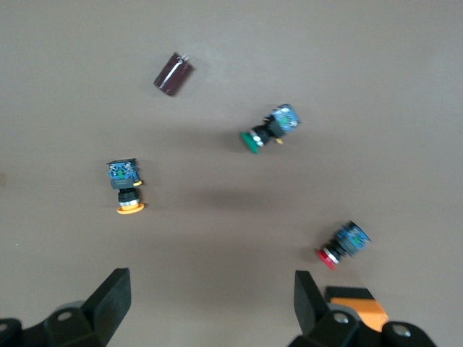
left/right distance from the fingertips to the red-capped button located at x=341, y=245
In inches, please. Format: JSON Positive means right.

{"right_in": 7}

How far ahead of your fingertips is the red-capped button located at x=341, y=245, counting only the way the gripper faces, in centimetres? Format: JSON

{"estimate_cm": 26}

